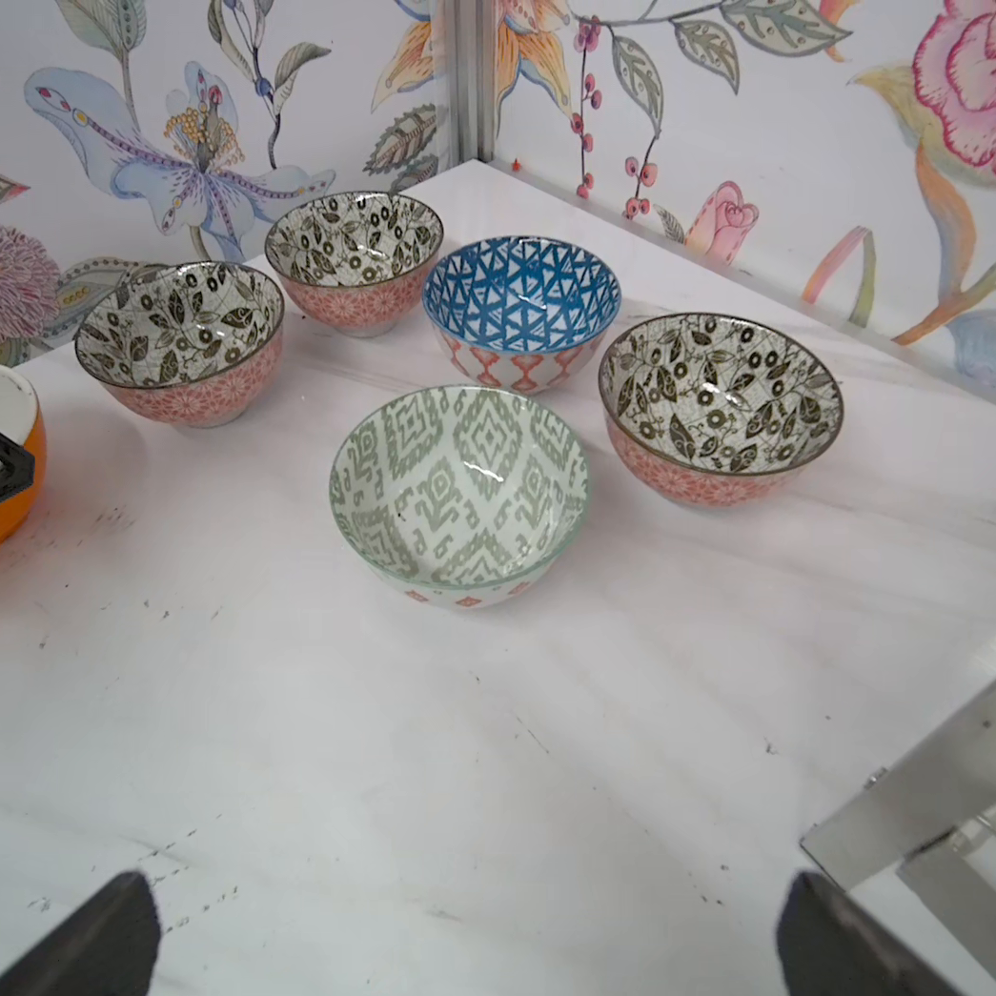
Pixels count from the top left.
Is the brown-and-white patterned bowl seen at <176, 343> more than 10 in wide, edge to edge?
No.
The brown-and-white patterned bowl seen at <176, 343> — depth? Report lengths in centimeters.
Looks like 41.6 cm.
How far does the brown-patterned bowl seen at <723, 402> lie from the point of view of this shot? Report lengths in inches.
14.5 in or so.
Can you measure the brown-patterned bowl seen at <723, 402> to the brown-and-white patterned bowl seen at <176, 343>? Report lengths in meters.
0.343 m or so.
